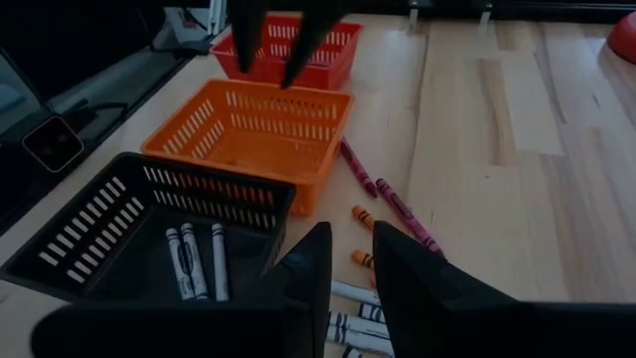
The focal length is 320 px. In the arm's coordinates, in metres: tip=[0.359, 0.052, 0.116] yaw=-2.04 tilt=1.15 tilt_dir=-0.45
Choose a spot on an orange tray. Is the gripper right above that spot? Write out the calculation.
Orange tray: pixel (250, 128)
Spot straight below the gripper: (348, 354)
Error right in the image ~ -0.092 m
Error up in the image ~ 0.216 m
Image right, in the arm's axes = (cos(yaw), sin(yaw)) = (cos(-2.04), sin(-2.04)) = (-0.452, -0.892)
Image up, in the arm's axes = (-sin(yaw), cos(yaw)) = (0.892, -0.452)
Move = error right * image right + error up * image up = -0.092 * (-0.452, -0.892) + 0.216 * (0.892, -0.452) = (0.234, -0.016) m
Goal = tip + move = (0.359, 0.052) + (0.234, -0.016) = (0.593, 0.036) m
Distance to move = sqrt(0.234**2 + (-0.016)**2) = 0.235 m
Lined up (within 0.02 m)? 0.235 >= 0.02, so no
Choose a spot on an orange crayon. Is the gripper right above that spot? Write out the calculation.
Orange crayon: pixel (361, 214)
Spot straight below the gripper: (348, 354)
Error right in the image ~ 0.016 m
Error up in the image ~ 0.102 m
Image right, in the arm's axes = (cos(yaw), sin(yaw)) = (cos(-2.04), sin(-2.04)) = (-0.452, -0.892)
Image up, in the arm's axes = (-sin(yaw), cos(yaw)) = (0.892, -0.452)
Move = error right * image right + error up * image up = 0.016 * (-0.452, -0.892) + 0.102 * (0.892, -0.452) = (0.084, -0.060) m
Goal = tip + move = (0.359, 0.052) + (0.084, -0.060) = (0.443, -0.008) m
Distance to move = sqrt(0.084**2 + (-0.060)**2) = 0.103 m
Lined up (within 0.02 m)? 0.103 >= 0.02, so no
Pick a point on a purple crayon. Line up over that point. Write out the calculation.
Purple crayon: pixel (409, 220)
Spot straight below the gripper: (348, 354)
Error right in the image ~ 0.054 m
Error up in the image ~ 0.096 m
Image right, in the arm's axes = (cos(yaw), sin(yaw)) = (cos(-2.04), sin(-2.04)) = (-0.452, -0.892)
Image up, in the arm's axes = (-sin(yaw), cos(yaw)) = (0.892, -0.452)
Move = error right * image right + error up * image up = 0.054 * (-0.452, -0.892) + 0.096 * (0.892, -0.452) = (0.061, -0.092) m
Goal = tip + move = (0.359, 0.052) + (0.061, -0.092) = (0.420, -0.040) m
Distance to move = sqrt(0.061**2 + (-0.092)**2) = 0.110 m
Lined up before moving (within 0.02 m)? 0.110 >= 0.02, so no
